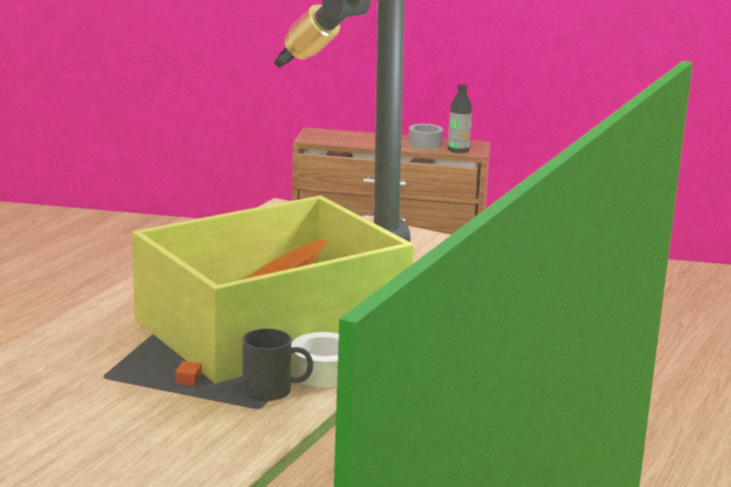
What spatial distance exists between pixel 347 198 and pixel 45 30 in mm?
1676

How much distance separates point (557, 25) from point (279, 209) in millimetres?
2497

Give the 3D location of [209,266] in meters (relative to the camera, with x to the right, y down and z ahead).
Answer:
(-0.290, 0.043, 2.545)

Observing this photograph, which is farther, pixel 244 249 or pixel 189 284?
pixel 244 249

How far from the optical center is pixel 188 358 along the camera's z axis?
2.34 metres

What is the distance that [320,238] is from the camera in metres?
2.66

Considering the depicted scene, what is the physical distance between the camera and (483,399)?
1.89 m

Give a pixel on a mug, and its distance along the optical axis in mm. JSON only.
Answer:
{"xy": [269, 364], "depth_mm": 2200}

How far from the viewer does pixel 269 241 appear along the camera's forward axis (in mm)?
2607

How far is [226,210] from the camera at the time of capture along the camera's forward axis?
5275 mm

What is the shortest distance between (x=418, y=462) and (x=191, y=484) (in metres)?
0.43

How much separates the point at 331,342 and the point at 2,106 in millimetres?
3273

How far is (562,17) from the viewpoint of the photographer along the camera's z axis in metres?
4.83

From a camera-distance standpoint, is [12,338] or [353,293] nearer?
[353,293]

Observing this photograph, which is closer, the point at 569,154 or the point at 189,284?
the point at 569,154

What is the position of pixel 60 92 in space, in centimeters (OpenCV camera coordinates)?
(-115.4, -57.2, 520.3)

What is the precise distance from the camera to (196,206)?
5287 millimetres

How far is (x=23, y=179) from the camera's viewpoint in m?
5.35
